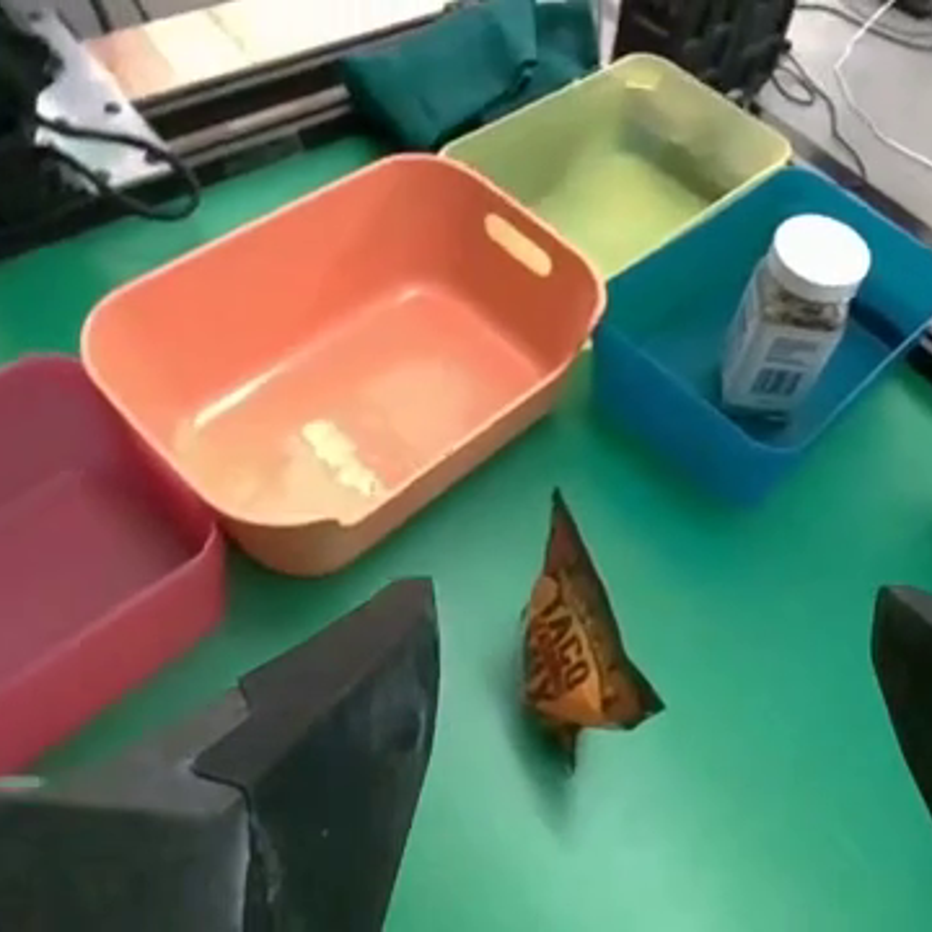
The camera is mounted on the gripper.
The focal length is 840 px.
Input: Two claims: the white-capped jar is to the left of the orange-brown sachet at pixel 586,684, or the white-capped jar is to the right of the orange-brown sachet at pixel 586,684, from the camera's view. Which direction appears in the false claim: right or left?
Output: left
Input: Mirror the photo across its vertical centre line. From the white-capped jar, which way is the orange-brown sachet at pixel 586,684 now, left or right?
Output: right
